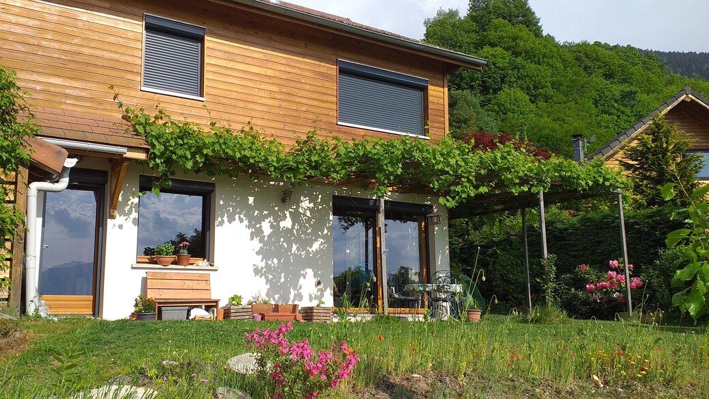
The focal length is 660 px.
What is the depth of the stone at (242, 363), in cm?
471.9
